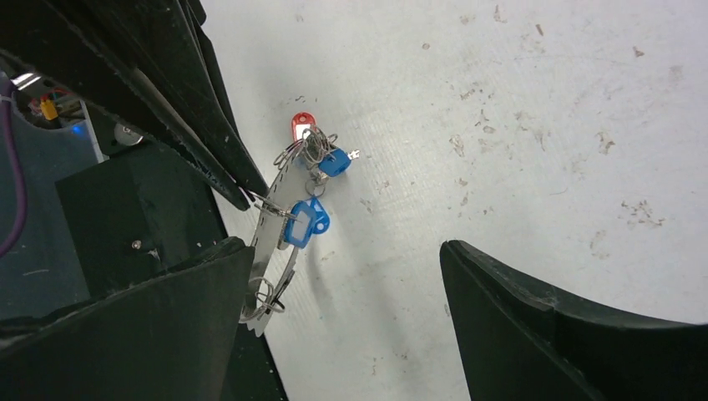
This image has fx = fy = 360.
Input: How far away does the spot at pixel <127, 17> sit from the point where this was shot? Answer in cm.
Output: 9.9 cm
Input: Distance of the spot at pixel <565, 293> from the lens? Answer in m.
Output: 0.085 m
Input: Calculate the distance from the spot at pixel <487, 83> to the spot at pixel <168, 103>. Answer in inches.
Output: 11.8 in
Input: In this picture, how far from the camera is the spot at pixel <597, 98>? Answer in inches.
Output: 13.1 in
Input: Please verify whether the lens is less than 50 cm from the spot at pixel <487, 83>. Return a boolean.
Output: True
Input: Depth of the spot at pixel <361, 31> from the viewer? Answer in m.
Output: 0.351 m
